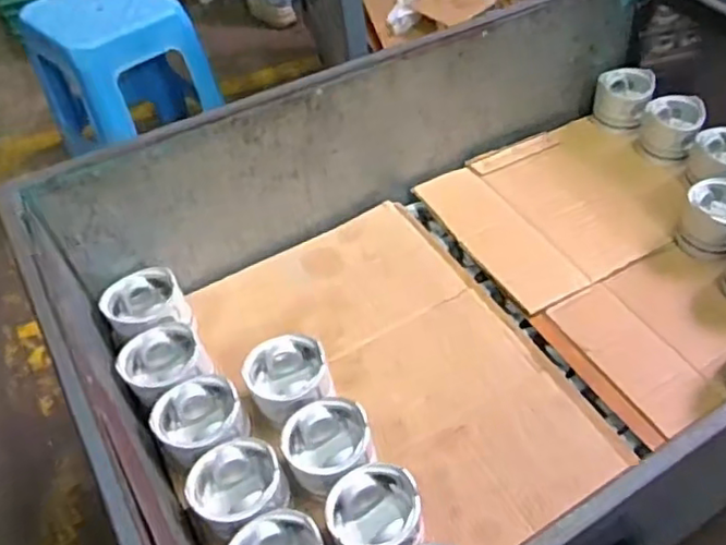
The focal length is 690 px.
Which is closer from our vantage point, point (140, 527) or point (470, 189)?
point (140, 527)

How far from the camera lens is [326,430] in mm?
868

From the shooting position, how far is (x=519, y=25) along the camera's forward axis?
3.784 feet

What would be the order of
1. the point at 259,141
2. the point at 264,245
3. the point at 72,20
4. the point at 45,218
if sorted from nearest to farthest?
the point at 45,218 → the point at 259,141 → the point at 264,245 → the point at 72,20

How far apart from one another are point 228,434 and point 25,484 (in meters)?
0.727

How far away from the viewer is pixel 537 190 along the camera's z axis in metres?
1.219

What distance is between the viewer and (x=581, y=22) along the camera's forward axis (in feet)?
3.983

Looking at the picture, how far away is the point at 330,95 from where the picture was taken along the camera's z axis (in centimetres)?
107.1

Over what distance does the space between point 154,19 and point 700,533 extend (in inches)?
61.01

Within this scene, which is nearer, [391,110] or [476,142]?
[391,110]

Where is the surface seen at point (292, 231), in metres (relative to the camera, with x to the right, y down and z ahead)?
(-0.109, -0.066, 1.187)

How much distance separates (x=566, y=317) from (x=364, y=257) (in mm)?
341

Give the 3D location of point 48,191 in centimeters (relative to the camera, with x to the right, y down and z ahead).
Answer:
(-38.4, -9.8, 93.6)

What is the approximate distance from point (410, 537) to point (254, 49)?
7.601 feet

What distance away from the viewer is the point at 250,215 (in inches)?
44.53

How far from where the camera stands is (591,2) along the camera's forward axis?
1.191m

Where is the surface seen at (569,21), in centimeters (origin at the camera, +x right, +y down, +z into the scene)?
(36.5, -43.6, 118.8)

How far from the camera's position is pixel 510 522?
0.809 m

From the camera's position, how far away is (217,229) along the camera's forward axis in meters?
1.116

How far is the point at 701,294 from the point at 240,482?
0.716m

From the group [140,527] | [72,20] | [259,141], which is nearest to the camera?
[140,527]

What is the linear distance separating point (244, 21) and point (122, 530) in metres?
2.394

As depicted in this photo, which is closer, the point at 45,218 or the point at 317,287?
the point at 45,218
